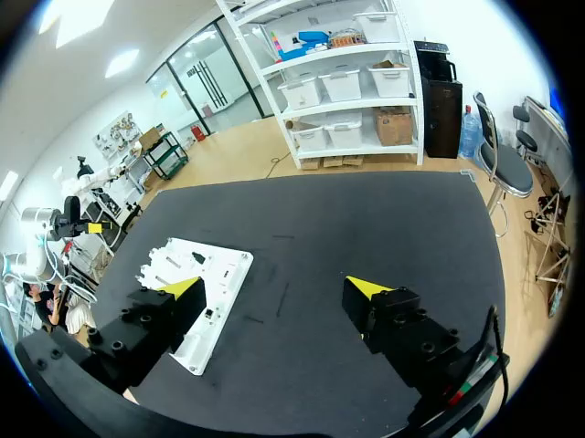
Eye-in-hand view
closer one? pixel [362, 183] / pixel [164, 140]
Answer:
pixel [362, 183]
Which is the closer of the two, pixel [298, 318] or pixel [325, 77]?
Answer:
pixel [298, 318]
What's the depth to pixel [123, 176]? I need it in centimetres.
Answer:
279
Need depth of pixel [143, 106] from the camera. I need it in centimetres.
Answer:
285
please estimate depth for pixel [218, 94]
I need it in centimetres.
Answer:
285
